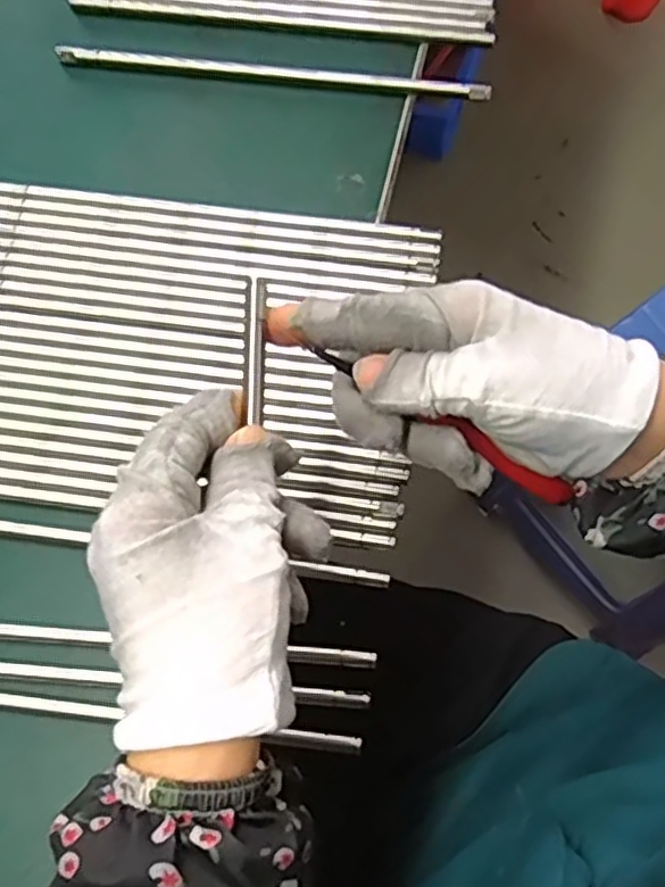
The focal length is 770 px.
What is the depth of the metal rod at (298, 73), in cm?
42.9
